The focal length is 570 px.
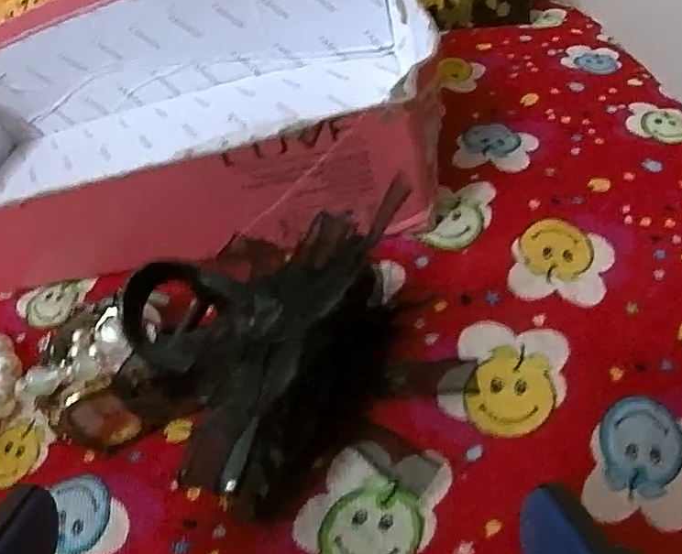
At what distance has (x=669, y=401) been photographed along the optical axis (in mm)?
136

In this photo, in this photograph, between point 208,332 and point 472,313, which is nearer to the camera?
point 208,332

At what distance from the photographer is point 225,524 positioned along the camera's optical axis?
0.443 ft

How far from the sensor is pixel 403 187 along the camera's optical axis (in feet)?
0.61

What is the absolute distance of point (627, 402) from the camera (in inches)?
5.46

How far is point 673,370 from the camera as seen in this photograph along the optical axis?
14.2 centimetres

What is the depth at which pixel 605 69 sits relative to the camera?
0.27 meters

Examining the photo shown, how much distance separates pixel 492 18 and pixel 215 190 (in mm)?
254

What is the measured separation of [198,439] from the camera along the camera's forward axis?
0.12 metres

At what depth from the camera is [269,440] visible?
124mm

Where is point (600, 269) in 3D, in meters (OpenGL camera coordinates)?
(0.087, 0.004, -0.174)

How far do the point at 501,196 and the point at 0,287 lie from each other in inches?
8.58

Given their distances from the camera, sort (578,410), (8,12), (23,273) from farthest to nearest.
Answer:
(8,12)
(23,273)
(578,410)

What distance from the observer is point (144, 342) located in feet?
0.47

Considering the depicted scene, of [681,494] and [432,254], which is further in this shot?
[432,254]

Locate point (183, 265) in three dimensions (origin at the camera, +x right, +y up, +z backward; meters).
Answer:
(-0.044, 0.004, -0.154)

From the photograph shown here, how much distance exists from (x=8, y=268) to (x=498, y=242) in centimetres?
19.8

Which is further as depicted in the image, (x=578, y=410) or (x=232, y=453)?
(x=578, y=410)

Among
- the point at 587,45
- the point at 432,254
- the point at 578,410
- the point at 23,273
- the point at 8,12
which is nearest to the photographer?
the point at 578,410

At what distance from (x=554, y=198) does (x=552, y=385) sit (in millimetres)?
83

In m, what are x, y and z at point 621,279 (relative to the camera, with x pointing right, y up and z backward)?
(0.093, 0.001, -0.169)

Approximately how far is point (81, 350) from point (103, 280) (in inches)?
1.52

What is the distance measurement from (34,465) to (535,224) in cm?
19.1
